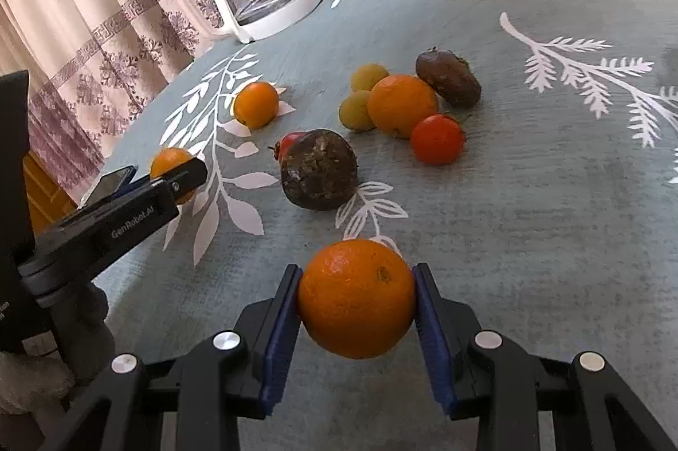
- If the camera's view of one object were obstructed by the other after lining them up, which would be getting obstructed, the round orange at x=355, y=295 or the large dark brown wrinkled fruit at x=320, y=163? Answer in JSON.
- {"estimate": "the large dark brown wrinkled fruit"}
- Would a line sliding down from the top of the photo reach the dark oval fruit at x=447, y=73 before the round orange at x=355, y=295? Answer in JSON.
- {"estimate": "yes"}
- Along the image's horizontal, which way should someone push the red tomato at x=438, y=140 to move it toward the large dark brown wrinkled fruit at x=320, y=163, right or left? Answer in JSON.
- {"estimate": "left"}
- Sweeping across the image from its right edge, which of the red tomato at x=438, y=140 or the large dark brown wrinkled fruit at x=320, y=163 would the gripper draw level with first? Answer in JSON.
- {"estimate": "the red tomato"}
